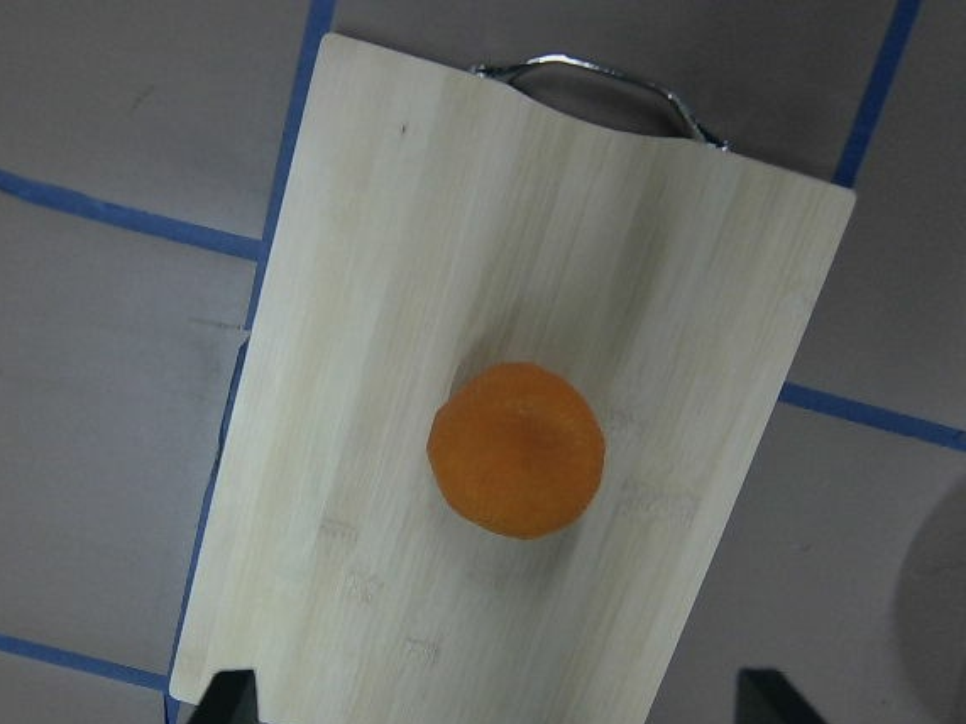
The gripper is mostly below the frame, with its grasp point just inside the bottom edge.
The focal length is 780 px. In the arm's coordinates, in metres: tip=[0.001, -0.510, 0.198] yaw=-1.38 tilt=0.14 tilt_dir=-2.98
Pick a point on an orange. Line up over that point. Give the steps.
Orange: at (516, 440)
Where the gripper would land: (464, 464)
Gap right in the picture ≈ 0.020 m
Gap up in the picture ≈ 0.009 m
Picture right, in the arm's axes = (cos(yaw), sin(yaw)) = (cos(-1.38), sin(-1.38)) = (0.190, -0.982)
Picture up, in the arm's axes = (-sin(yaw), cos(yaw)) = (0.982, 0.190)
Move = gap right * picture right + gap up * picture up = 0.020 * (0.190, -0.982) + 0.009 * (0.982, 0.190) = (0.013, -0.018) m
Goal = tip + move = (0.001, -0.510) + (0.013, -0.018) = (0.014, -0.528) m
Length of the move = sqrt(0.013^2 + (-0.018)^2) = 0.022 m
Lined up to begin with (within 0.02 m)? 0.022 >= 0.02, so no
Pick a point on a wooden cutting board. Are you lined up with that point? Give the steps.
Wooden cutting board: at (467, 229)
Where the gripper would land: (464, 464)
Gap right in the picture ≈ 0.005 m
Gap up in the picture ≈ 0.087 m
Picture right, in the arm's axes = (cos(yaw), sin(yaw)) = (cos(-1.38), sin(-1.38)) = (0.190, -0.982)
Picture up, in the arm's axes = (-sin(yaw), cos(yaw)) = (0.982, 0.190)
Move = gap right * picture right + gap up * picture up = 0.005 * (0.190, -0.982) + 0.087 * (0.982, 0.190) = (0.086, 0.012) m
Goal = tip + move = (0.001, -0.510) + (0.086, 0.012) = (0.087, -0.498) m
Length of the move = sqrt(0.086^2 + 0.012^2) = 0.087 m
Lined up (within 0.02 m)? 0.087 >= 0.02, so no
